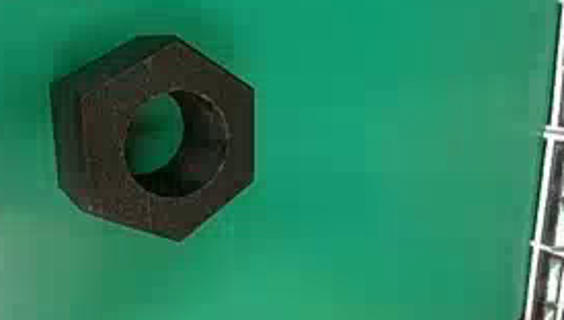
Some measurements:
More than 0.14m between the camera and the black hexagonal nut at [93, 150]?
Yep.
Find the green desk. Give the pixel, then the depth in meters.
[366, 165], 0.366m
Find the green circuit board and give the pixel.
No green circuit board in view.
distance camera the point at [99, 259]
Approximately 0.247m.
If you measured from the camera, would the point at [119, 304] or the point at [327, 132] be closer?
The point at [119, 304].
